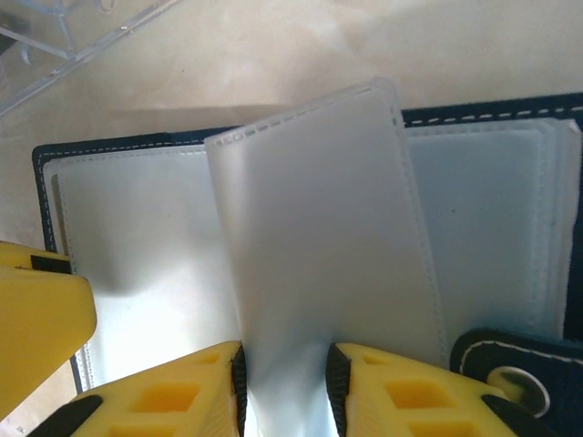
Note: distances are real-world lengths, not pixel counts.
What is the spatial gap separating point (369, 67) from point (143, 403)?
81 millimetres

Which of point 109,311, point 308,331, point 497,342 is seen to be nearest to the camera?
point 497,342

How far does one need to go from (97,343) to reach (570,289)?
14.7 cm

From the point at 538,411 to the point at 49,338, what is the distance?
9.9 cm

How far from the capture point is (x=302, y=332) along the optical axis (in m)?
0.089

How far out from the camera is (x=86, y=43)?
4.24 inches

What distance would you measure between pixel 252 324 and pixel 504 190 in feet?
0.216

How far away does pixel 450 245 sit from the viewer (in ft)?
0.251

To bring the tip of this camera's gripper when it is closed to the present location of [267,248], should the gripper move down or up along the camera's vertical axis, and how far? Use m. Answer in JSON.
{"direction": "up", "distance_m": 0.029}

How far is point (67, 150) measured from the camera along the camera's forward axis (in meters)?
0.121

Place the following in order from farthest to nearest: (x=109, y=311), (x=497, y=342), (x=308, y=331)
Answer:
1. (x=109, y=311)
2. (x=308, y=331)
3. (x=497, y=342)

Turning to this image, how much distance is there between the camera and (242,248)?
3.54 inches

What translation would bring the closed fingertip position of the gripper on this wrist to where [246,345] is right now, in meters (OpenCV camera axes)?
(-0.013, -0.002, 0.002)

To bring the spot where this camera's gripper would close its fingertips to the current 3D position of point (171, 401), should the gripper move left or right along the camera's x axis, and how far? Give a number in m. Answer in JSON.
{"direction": "left", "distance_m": 0.025}

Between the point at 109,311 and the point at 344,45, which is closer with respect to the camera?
the point at 344,45

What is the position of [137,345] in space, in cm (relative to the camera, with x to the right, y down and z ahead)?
(-5.4, 4.3, 12.5)

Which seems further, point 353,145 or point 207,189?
point 207,189

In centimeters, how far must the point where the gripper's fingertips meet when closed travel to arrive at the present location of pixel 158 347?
5.4

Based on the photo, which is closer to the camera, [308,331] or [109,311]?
[308,331]

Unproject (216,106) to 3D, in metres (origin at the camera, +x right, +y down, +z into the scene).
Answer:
(-0.020, -0.031, 0.094)

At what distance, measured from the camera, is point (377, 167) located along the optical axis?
3.00 inches

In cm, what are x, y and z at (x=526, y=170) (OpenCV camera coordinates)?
(4.6, -1.0, 7.0)

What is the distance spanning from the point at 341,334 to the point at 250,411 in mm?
43

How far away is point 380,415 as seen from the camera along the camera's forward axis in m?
0.058

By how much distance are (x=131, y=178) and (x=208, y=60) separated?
4.4 cm

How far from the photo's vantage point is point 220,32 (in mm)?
90

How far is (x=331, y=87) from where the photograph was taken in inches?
3.22
